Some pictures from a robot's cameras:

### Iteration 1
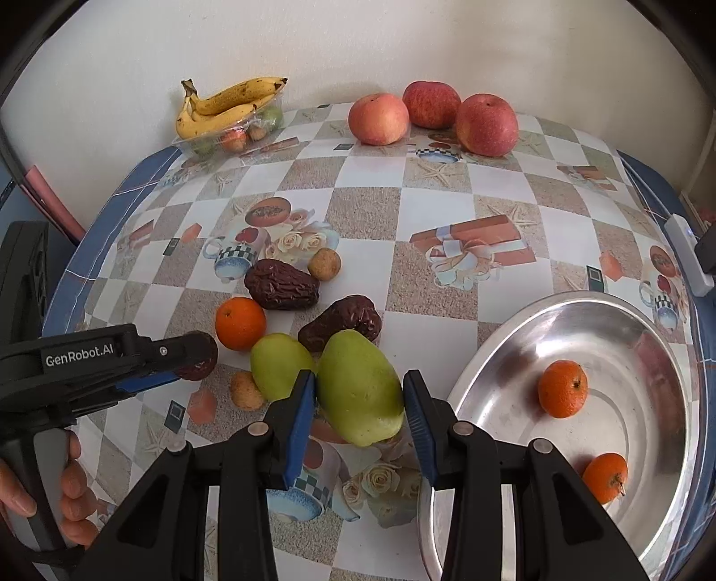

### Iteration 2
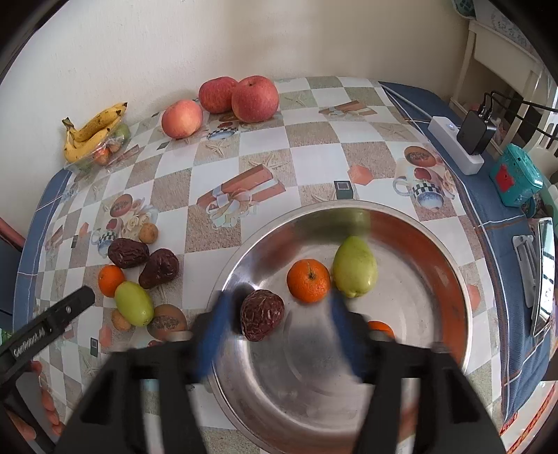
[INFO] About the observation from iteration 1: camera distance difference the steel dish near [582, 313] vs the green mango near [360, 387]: 32 mm
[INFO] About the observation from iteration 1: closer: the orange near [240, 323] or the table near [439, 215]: the orange

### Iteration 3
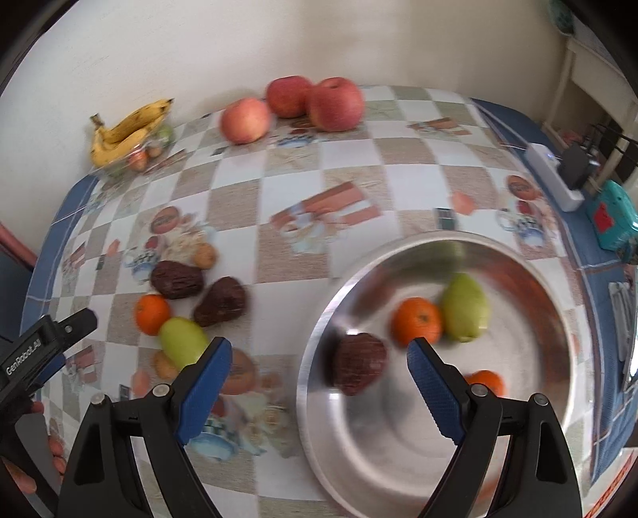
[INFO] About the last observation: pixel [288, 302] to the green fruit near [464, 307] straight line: 135 mm

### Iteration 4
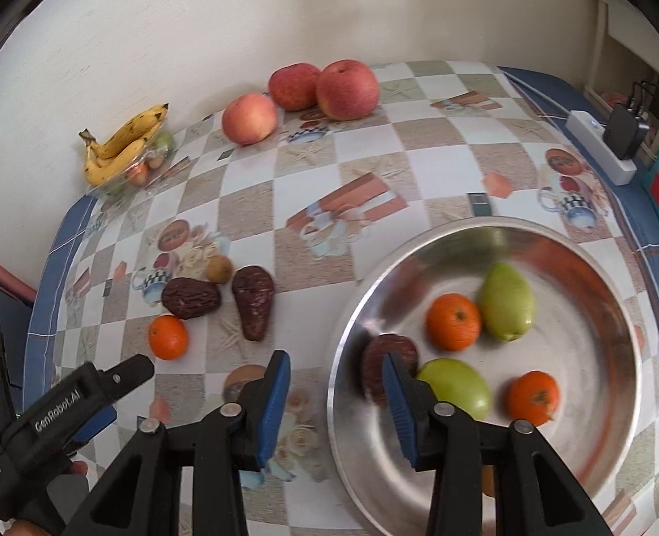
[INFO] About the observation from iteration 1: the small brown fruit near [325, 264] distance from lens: 194 mm
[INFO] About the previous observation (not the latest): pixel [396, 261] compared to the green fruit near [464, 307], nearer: the green fruit near [464, 307]
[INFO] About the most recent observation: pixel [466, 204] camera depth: 208 mm
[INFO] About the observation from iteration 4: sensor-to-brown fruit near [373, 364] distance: 151 mm
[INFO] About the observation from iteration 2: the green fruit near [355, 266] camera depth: 159 mm
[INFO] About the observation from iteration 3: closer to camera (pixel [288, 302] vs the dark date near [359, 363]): the dark date near [359, 363]
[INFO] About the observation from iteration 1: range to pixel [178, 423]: 172 mm
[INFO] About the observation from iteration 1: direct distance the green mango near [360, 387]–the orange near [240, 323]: 104 mm
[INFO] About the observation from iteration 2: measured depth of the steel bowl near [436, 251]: 157 mm
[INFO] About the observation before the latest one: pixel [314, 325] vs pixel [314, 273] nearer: pixel [314, 325]
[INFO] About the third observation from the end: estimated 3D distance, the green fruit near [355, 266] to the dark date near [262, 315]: 81 mm
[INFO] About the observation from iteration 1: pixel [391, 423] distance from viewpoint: 110 mm
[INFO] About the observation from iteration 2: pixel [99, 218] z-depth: 261 mm
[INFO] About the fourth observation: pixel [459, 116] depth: 260 mm
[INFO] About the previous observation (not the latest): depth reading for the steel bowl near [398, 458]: 134 mm
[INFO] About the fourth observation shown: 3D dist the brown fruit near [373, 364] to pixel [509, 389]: 99 mm
